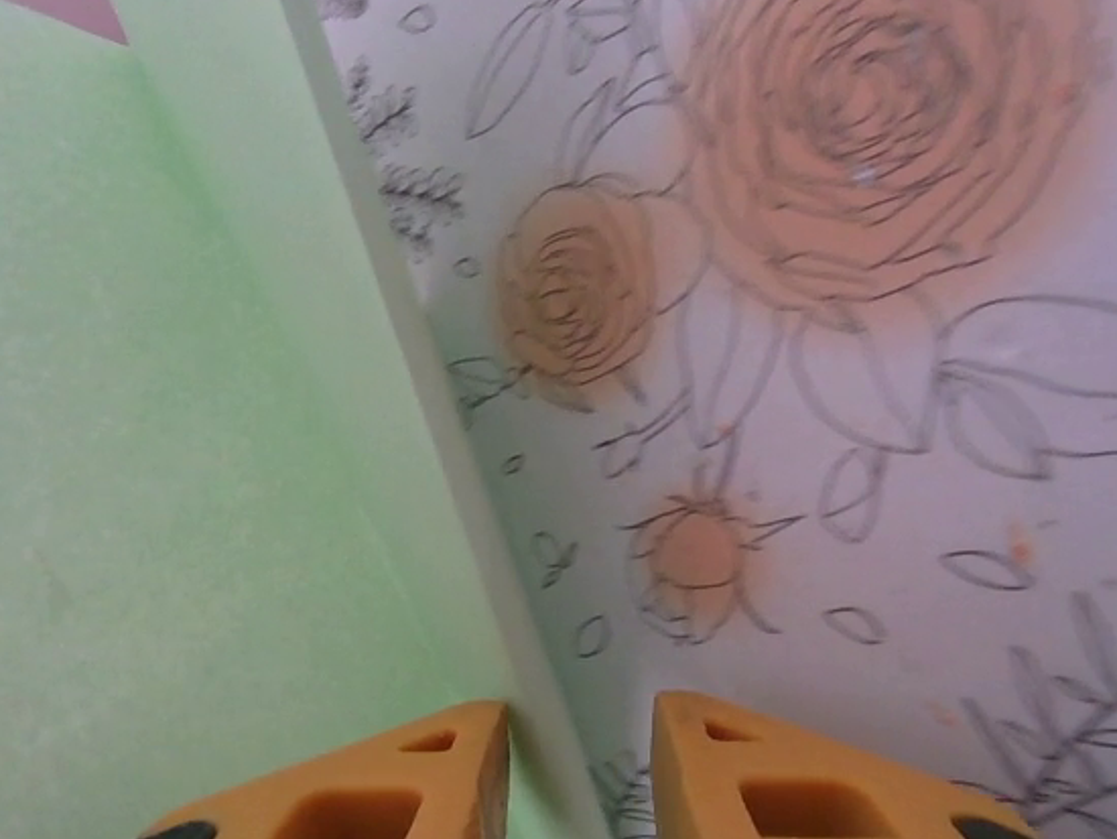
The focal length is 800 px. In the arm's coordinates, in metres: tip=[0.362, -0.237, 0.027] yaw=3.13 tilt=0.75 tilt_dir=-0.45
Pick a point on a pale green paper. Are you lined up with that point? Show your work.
Pale green paper: pixel (177, 600)
Going straight down, the gripper lands at: (668, 680)
Offset right in the image ≈ -0.041 m
Offset up in the image ≈ 0.015 m
Image right, in the arm's axes = (cos(yaw), sin(yaw)) = (cos(3.13), sin(3.13)) = (-1.000, 0.012)
Image up, in the arm's axes = (-sin(yaw), cos(yaw)) = (-0.012, -1.000)
Move = offset right × image right + offset up × image up = -0.041 × (-1.000, 0.012) + 0.015 × (-0.012, -1.000) = (0.041, -0.015) m
New position = tip + move = (0.362, -0.237) + (0.041, -0.015) = (0.403, -0.252) m
Length of the move = √(0.041² + (-0.015)²) = 0.044 m
Lined up (within 0.02 m)? 0.044 ≥ 0.02, so no
